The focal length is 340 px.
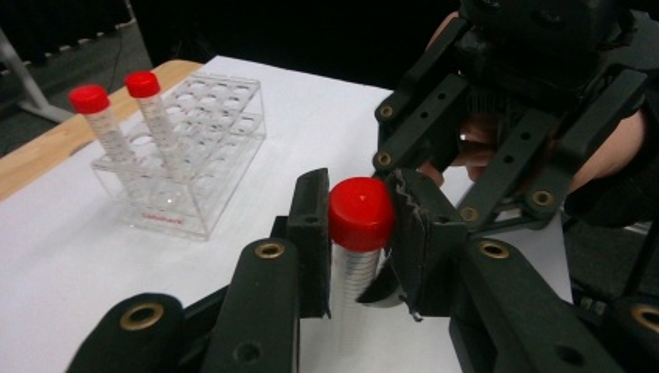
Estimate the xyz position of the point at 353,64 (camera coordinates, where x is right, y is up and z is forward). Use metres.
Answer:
(0.074, 0.378, 1.039)

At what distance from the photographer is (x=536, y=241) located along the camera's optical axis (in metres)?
0.299

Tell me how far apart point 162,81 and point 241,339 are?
1.876 ft

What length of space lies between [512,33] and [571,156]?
51 mm

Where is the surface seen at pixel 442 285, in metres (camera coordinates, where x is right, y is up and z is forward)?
(0.026, -0.023, 0.078)

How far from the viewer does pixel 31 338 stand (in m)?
0.232

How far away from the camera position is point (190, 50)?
1395 millimetres

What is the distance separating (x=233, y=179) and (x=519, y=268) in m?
0.311

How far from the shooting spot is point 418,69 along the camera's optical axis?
14.8 cm

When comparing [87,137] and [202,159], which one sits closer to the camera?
[202,159]

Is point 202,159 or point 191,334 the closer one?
point 191,334

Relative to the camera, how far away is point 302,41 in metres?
1.102

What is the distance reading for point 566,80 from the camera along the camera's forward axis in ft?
0.375

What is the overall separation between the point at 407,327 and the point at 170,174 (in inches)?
8.10

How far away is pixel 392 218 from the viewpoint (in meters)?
0.089

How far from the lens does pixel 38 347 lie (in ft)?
0.747

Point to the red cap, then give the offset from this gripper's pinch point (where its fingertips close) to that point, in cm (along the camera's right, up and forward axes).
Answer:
(361, 212), offset (-0.2, 0.1, -2.8)

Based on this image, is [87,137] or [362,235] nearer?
[362,235]
